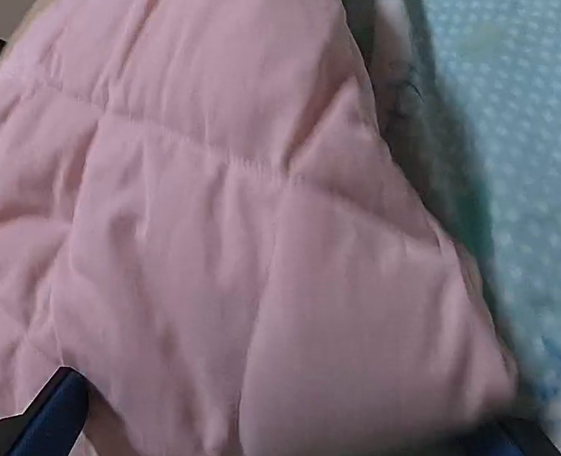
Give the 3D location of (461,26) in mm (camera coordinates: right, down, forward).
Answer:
(65, -73, 137)

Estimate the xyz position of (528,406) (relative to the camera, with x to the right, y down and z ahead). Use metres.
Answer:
(0.056, 0.039, 0.081)

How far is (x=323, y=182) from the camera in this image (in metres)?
0.090

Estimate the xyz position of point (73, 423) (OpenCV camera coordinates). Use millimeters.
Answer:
(-53, 49, 95)

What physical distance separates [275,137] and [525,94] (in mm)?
80

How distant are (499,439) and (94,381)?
0.099m

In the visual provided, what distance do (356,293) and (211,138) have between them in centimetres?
4.9

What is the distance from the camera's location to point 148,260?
0.101m

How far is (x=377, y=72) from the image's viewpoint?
14.0 cm

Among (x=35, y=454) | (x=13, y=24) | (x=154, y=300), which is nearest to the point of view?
(x=35, y=454)

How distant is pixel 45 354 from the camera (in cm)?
11.3

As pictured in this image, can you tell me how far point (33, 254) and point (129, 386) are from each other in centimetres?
5.6

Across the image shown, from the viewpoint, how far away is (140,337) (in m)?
0.099

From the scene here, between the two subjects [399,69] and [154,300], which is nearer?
[154,300]

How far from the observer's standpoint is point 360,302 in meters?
0.082

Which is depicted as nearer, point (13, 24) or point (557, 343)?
point (557, 343)

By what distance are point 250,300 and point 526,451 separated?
65 millimetres

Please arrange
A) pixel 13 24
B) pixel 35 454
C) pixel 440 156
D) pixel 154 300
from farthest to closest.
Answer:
pixel 13 24, pixel 440 156, pixel 154 300, pixel 35 454

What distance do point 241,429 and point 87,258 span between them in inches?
2.27

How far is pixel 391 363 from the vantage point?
79 mm

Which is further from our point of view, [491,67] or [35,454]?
[491,67]

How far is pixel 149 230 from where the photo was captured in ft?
0.335

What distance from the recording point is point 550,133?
0.105 m
